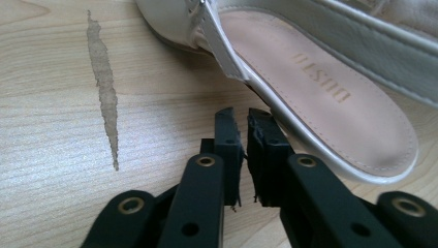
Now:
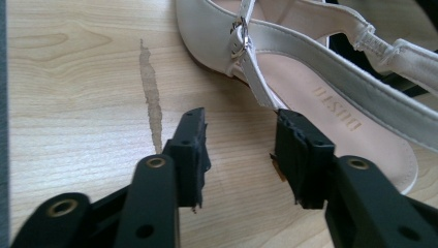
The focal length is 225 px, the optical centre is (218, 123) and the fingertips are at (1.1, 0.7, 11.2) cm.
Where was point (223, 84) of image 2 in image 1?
[191, 61]
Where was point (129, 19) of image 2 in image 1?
out of view
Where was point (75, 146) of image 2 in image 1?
[2, 141]
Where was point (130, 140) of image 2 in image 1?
[77, 130]
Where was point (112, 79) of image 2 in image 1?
[50, 58]
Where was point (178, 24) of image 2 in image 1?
out of view
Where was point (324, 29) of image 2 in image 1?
out of view
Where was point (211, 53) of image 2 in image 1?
[169, 19]
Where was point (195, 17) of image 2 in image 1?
out of view
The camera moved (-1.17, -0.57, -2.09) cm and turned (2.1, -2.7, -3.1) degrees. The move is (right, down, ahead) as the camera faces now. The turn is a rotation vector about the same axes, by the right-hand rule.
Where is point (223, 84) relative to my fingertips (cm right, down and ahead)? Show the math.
Match in image 1: (191, 61)
Lens distortion: small
Corrected for the turn = (191, 61) rotated by (-2.1, 2.7, 3.1) degrees = (205, 69)
Parallax in x = 205 - 223 = -18 px
Pixels from centre = 205 - 218 = -13 px
Depth = (focal length * move right - pixels from centre * move ahead) / parallax = (225 * (-1.17) - (-13) * (-2.09)) / (-18) = (-263.25 - 27.17) / (-18) = -290.42 / (-18) = 16.1 cm
Right of the camera = (x - centre x) * depth / focal length = (223 - 218) * 16.1 / 225 = 0.4 cm
Down from the camera = (y - centre y) * depth / focal length = (84 - 123) * 16.1 / 225 = -2.8 cm
Offset = (right, down, depth) - fingertips = (0.4, -2.8, 16.1) - (1.1, 0.7, 11.2) = (-0.7, -3.5, 4.9) cm
Would the fingertips close on that exact spot? no
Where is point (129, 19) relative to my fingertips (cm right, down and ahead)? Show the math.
Match in image 1: out of view, so can't triangulate
Estimated depth ≈ 15.8 cm
Right of the camera = (x - centre x) * depth / focal length = (129 - 218) * 15.8 / 225 = -6.2 cm
Down from the camera = (y - centre y) * depth / focal length = (19 - 123) * 15.8 / 225 = -7.3 cm
Offset = (right, down, depth) - fingertips = (-6.2, -7.3, 15.8) - (1.1, 0.7, 11.2) = (-7.3, -8.0, 4.6) cm
Would the fingertips close on that exact spot? no
